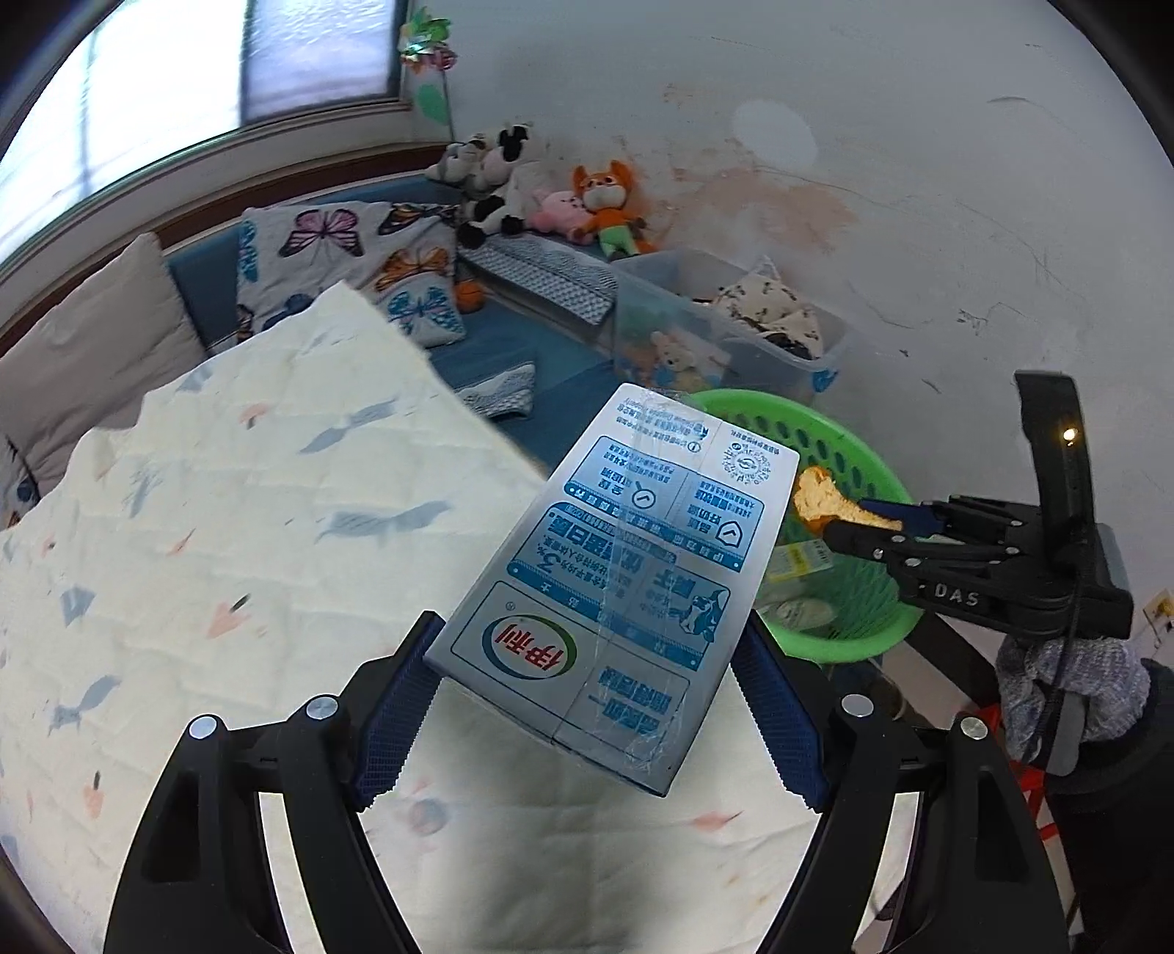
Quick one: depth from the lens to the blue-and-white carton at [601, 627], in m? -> approx. 0.100 m
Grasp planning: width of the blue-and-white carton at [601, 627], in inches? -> approx. 2.4 in
